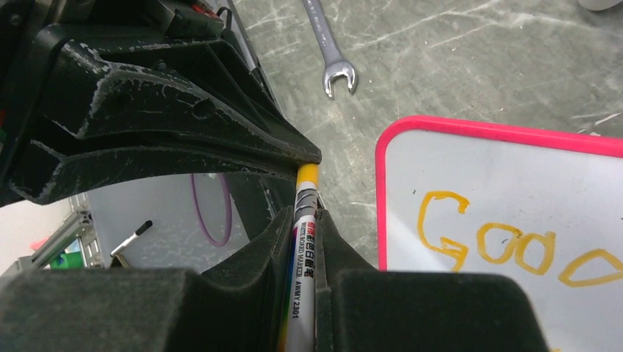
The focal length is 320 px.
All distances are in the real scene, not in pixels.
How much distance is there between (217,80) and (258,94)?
0.027 meters

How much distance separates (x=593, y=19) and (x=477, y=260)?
23.7 cm

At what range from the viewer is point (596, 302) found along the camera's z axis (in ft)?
0.515

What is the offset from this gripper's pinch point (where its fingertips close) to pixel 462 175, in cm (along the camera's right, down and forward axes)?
(7.9, -1.8, 1.1)

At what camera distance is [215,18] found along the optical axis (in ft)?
0.480

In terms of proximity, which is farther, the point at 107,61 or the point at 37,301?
the point at 107,61

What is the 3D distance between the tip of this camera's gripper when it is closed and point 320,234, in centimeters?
4.7

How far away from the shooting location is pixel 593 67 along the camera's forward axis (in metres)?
0.260

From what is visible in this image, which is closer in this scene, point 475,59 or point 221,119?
point 221,119

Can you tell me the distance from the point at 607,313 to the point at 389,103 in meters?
0.249

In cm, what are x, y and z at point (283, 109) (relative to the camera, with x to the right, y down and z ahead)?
(-4.5, -8.5, 41.8)

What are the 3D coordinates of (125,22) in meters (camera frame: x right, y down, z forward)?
(-0.067, -0.053, 0.110)

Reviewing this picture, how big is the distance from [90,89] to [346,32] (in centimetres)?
34.4

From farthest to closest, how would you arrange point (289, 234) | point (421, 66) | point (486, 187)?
point (421, 66)
point (486, 187)
point (289, 234)

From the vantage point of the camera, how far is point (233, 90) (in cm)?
15.0

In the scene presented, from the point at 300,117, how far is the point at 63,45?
0.337m

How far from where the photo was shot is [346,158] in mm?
372

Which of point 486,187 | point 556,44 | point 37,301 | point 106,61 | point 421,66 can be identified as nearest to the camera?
point 37,301

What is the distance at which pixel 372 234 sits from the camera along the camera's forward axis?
355 millimetres

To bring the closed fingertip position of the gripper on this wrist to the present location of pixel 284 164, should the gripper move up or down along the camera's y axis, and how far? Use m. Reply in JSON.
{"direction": "up", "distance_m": 0.024}

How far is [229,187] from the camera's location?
456mm

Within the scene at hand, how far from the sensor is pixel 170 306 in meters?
0.032

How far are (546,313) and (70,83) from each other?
236 millimetres

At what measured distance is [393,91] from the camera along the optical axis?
0.345 metres

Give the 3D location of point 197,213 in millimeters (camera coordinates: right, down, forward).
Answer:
(-184, 59, 490)

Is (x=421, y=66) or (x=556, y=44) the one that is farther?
(x=421, y=66)

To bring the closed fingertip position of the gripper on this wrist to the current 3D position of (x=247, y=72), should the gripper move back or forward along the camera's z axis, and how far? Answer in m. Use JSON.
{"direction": "forward", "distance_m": 0.020}
